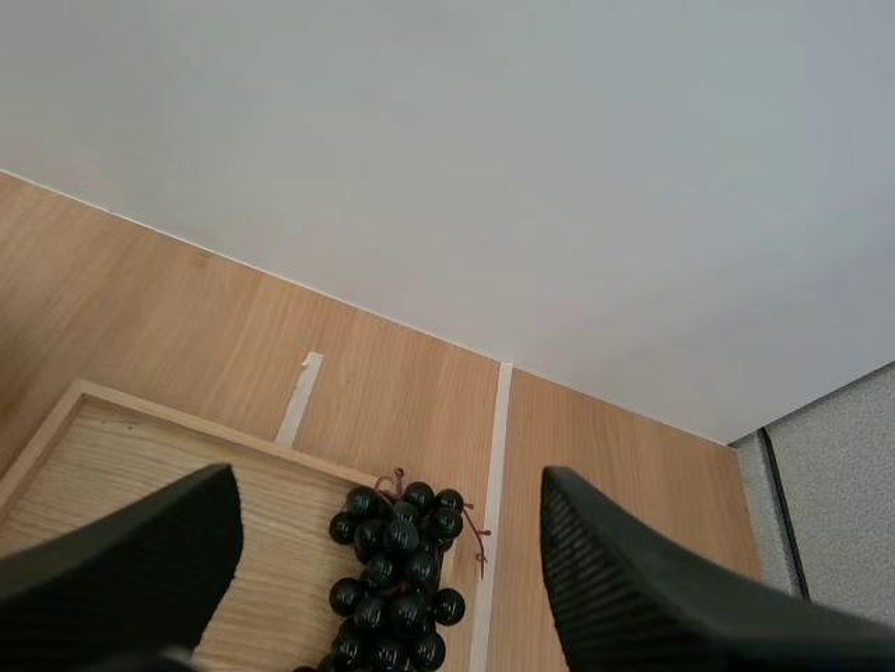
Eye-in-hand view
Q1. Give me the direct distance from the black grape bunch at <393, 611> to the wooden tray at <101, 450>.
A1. 20.1 cm

